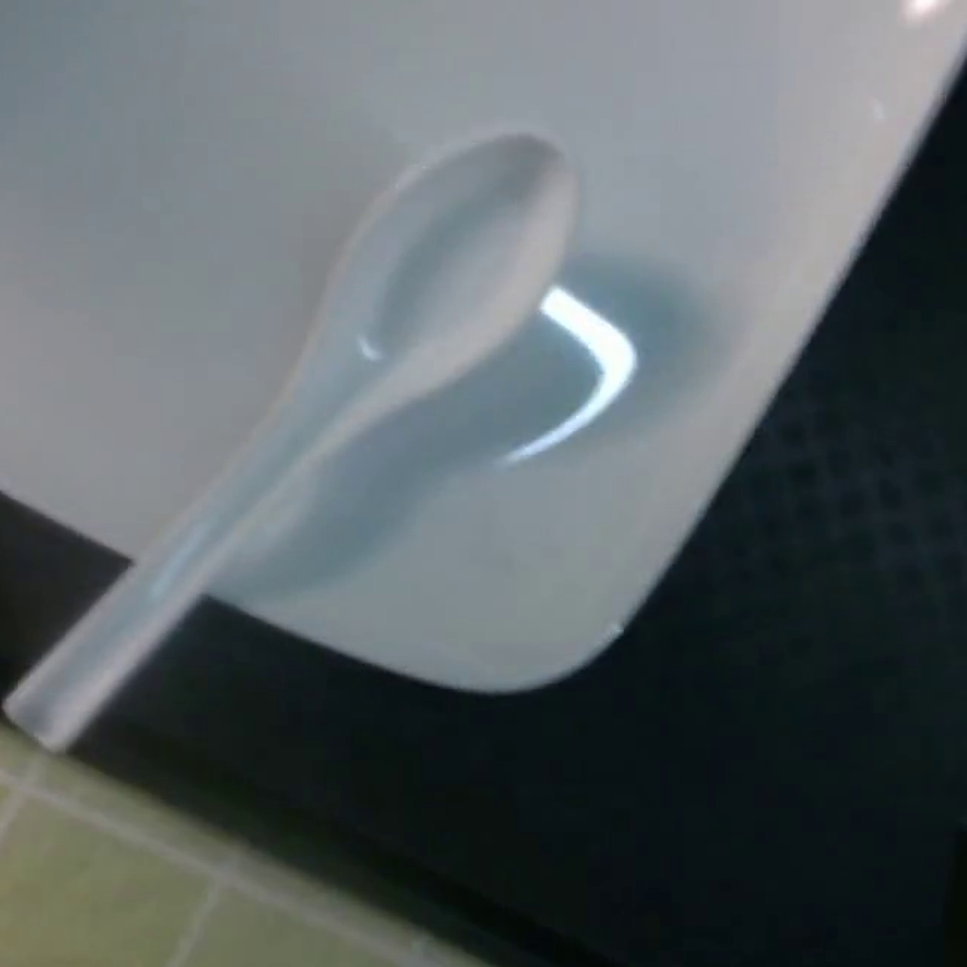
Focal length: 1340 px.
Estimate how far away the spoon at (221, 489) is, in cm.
29.7
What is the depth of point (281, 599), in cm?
30.8
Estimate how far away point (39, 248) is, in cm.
30.0
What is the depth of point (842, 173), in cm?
31.6
